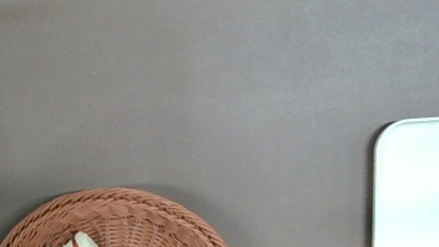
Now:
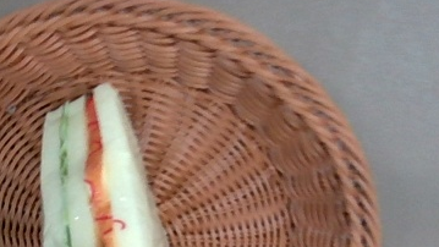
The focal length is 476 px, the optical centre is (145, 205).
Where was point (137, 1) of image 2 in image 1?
[81, 195]
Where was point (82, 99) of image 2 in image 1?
[70, 242]
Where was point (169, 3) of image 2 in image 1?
[96, 191]
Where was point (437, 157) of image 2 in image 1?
[265, 207]
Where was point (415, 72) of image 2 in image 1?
[235, 171]
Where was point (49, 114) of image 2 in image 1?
out of view
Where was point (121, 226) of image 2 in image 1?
out of view
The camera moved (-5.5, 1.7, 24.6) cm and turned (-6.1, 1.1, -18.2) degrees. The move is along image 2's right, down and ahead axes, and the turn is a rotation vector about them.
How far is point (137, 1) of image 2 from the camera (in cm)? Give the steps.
Match in image 1: (81, 195)
Lens distortion: small
Without the rotation = (81, 195) rotated by (6.1, -1.1, 18.2) degrees = (86, 123)
Shift in y = 123 - 1 = 122 px
Pixels from centre = 123 - 205 = -82 px
Depth = (focal length * move down - pixels from centre * move ahead) / shift = (476 * 1.7 - (-82) * 24.6) / 122 = (809.2 - (-2017.2)) / 122 = 2826.4 / 122 = 23.2 cm
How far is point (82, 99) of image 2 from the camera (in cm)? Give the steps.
Match in image 1: (70, 242)
Lens distortion: small
Without the rotation = (70, 242) rotated by (6.1, -1.1, 18.2) degrees = (61, 165)
Shift in y = 165 - 99 = 66 px
Pixels from centre = 165 - 205 = -40 px
Depth = (focal length * move down - pixels from centre * move ahead) / shift = (476 * 1.7 - (-40) * 24.6) / 66 = (809.2 - (-984)) / 66 = 1793.2 / 66 = 27.2 cm
